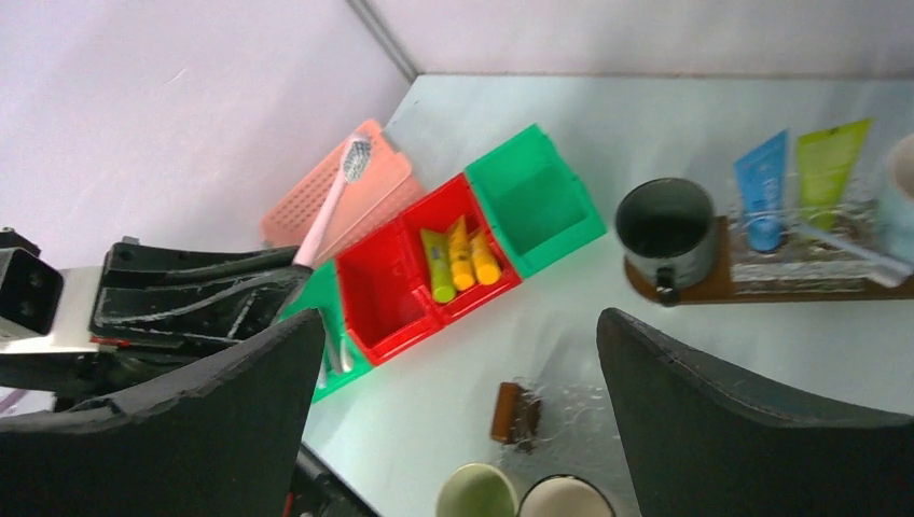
If you compare the green tube seen at (827, 148) and the dark mug seen at (664, 214), the one nearest the gripper jaws is the green tube.
Right now, the blue tube seen at (760, 166) is 0.339m from the gripper tips.
